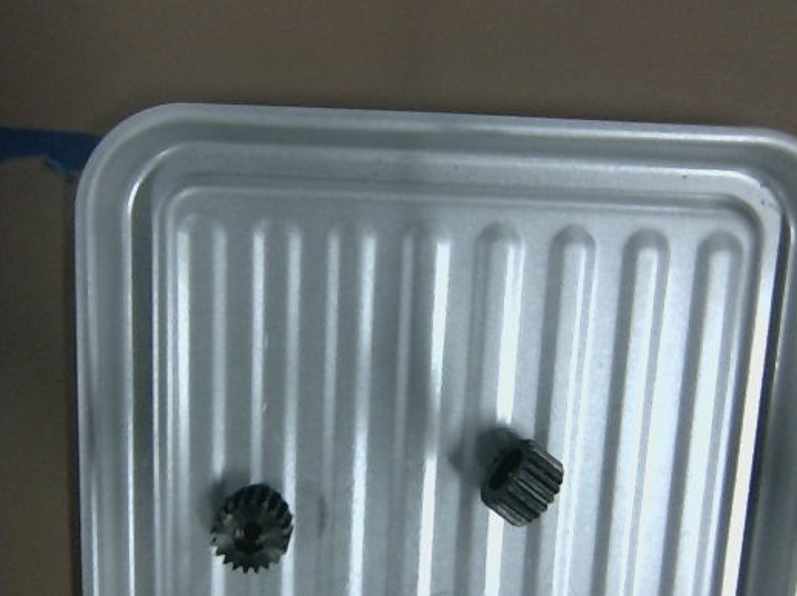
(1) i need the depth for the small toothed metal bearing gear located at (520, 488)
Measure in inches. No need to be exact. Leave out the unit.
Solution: 7
